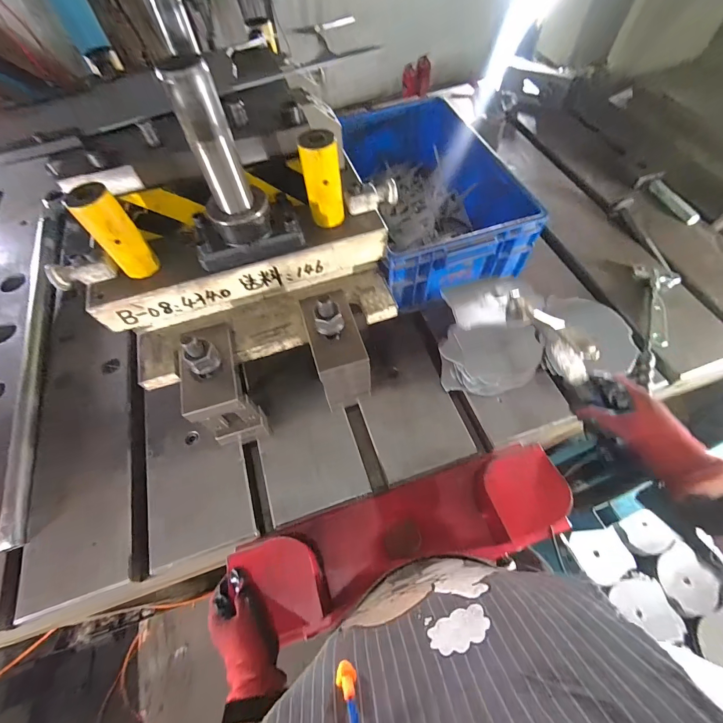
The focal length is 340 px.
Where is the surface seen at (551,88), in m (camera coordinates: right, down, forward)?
(0.604, -0.866, 1.089)

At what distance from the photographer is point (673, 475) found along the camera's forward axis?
0.328 m

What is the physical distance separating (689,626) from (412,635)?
103.6cm

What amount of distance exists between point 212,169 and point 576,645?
554 millimetres

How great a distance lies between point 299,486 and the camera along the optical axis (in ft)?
1.993

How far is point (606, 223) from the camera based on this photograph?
872mm

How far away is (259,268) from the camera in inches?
20.51

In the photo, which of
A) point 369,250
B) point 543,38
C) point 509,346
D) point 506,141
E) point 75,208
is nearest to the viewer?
point 75,208

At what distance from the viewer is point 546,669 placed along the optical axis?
20.0cm

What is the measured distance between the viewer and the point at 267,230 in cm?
49.2

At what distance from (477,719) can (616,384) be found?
345 millimetres

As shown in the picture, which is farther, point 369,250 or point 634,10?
point 634,10

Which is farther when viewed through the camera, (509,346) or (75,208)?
(509,346)

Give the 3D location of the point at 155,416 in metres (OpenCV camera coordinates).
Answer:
(-0.386, 0.104, 0.645)

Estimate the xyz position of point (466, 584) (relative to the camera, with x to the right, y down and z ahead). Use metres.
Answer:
(0.086, 0.181, 0.280)

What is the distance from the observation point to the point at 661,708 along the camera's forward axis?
169mm

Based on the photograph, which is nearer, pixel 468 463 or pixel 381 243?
pixel 381 243

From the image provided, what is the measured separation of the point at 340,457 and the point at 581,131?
122.4 cm

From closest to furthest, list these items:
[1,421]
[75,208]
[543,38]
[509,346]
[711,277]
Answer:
1. [75,208]
2. [509,346]
3. [1,421]
4. [711,277]
5. [543,38]

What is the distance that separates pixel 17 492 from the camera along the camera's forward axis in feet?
1.963

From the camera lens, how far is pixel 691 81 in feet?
4.769

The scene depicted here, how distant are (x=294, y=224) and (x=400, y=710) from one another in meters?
0.519

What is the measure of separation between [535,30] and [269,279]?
5.518ft
